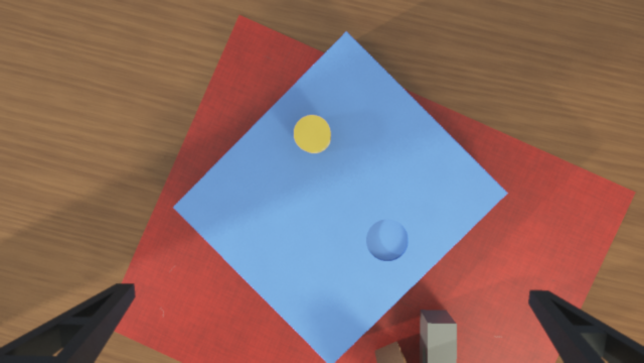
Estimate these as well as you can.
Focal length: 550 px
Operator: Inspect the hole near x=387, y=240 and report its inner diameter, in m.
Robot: 0.037
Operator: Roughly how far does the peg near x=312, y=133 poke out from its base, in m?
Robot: 0.035
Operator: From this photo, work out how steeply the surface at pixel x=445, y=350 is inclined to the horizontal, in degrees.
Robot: 0
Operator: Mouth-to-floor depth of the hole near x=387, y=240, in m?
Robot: 0.007
